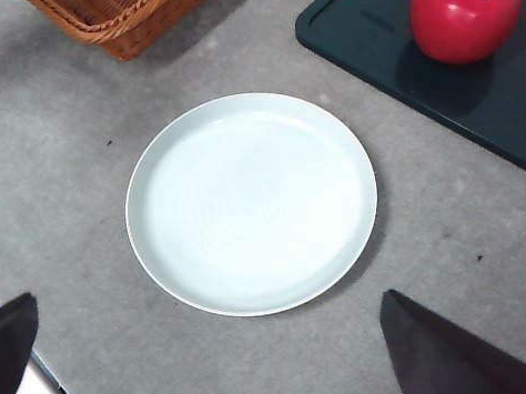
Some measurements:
Q1. relative to the plate at [252, 194], is the tomato at [464, 6] left or right in the picture?
1) left 2) right
A1. 2

Q2. Moving the tray at [496, 100] horizontally to reach the plate at [252, 194]: right or left?
1) right 2) left
A2. 2

Q3. Direction in the image for moving the plate at [252, 194] to the tray at [496, 100]? Select up or down.
1) down 2) up
A3. 2

